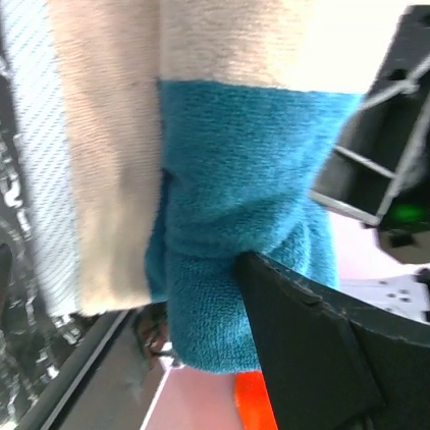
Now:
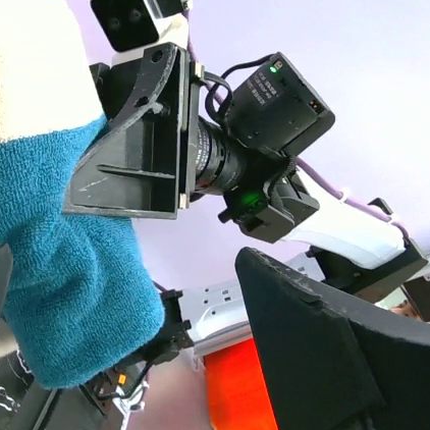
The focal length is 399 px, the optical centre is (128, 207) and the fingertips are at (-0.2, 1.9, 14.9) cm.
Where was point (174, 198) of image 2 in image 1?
[382, 200]
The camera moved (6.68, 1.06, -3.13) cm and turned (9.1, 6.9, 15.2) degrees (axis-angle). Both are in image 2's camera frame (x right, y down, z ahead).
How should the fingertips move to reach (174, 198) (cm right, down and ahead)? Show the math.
In image 1: (382, 200)
Lens distortion: small
With the camera's turn undone = (382, 200) rotated by (-9.1, -6.9, -15.2) degrees = (317, 205)
Shift in x = 317 − 174 = 143 px
Pixels from centre = 317 − 128 = 189 px
Depth = (focal length × move right − pixels from centre × move ahead) ÷ shift = (399 × 6.68 − 189 × (-3.13)) ÷ 143 = (2665.32 − (-591.57)) ÷ 143 = 3256.89 ÷ 143 = 22.8 cm
Right of the camera = (x − centre x) × depth ÷ focal length = (174 − 128) × 22.8 ÷ 399 = 2.6 cm
Down from the camera = (y − centre y) × depth ÷ focal length = (198 − 207) × 22.8 ÷ 399 = -0.5 cm
Offset = (right, down, depth) − fingertips = (2.6, -0.5, 22.8) − (-0.2, 1.9, 14.9) = (2.8, -2.4, 7.9) cm
Between the fingers? no
